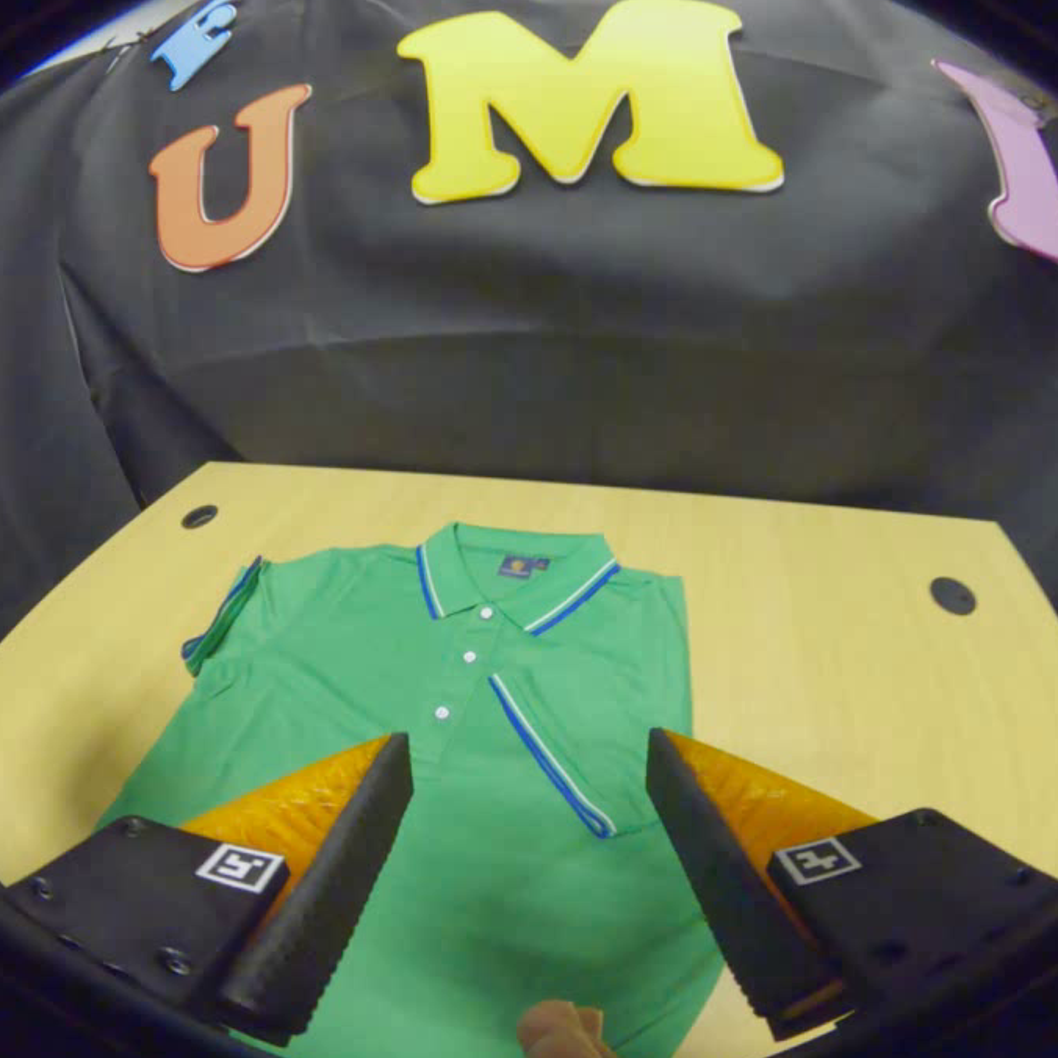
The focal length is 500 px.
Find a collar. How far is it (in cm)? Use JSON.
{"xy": [561, 586], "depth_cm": 40.6}
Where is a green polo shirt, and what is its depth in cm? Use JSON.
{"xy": [485, 640], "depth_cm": 36.3}
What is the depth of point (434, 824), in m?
0.24
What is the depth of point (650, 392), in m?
0.46
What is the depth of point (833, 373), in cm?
38.8
